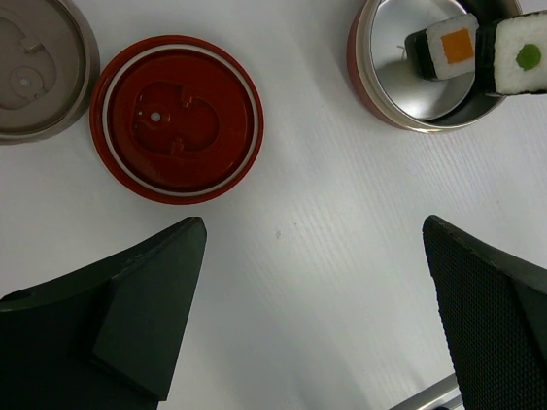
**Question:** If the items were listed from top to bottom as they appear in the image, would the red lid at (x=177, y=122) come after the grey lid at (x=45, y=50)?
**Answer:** Yes

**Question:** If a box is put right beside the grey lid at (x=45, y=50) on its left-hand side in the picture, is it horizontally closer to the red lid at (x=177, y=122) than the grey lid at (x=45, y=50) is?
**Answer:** No

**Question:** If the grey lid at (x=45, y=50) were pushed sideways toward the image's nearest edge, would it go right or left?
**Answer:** Left

